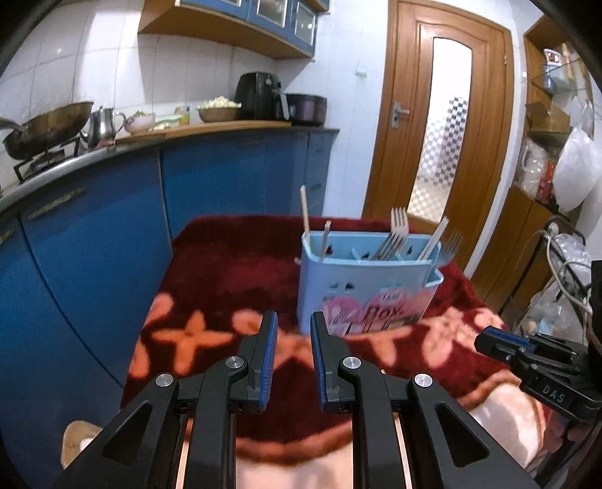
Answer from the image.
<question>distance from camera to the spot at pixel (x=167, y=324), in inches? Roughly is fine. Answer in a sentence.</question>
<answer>The distance between the lens and the spot at pixel (x=167, y=324) is 10in.</answer>
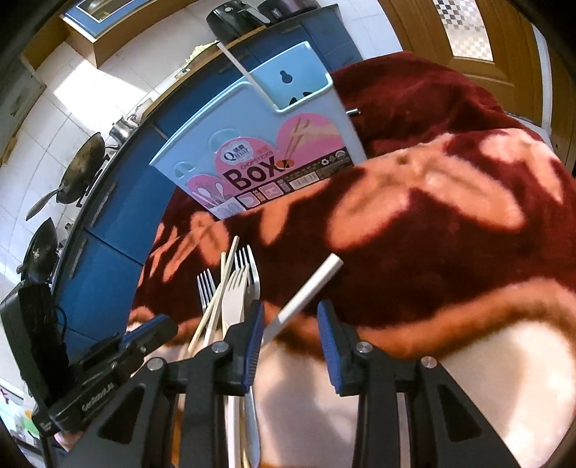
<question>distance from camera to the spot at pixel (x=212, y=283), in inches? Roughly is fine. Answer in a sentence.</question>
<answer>The distance between the lens and the spot at pixel (x=212, y=283) is 8in.</answer>
